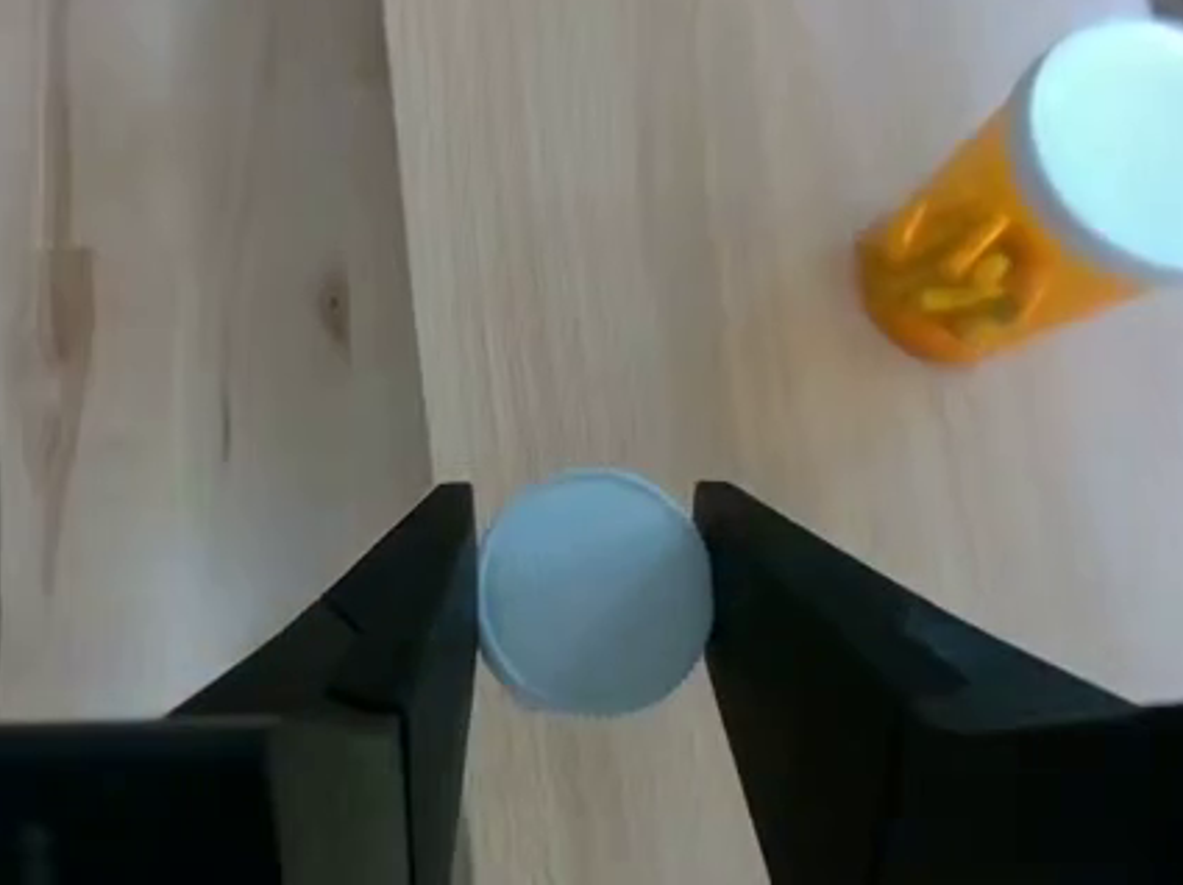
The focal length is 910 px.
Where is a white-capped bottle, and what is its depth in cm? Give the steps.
Location: (594, 591)
Edges: (595, 468), (595, 716)
Size in the image = 716 - 468 = 248 px
Real size: about 2.6 cm
Depth = focal length * real size / size in the image = 910 * 2.6 / 248 = 9.5 cm
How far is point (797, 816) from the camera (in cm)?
7.8
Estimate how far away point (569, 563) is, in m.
0.099
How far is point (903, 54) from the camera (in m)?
0.220
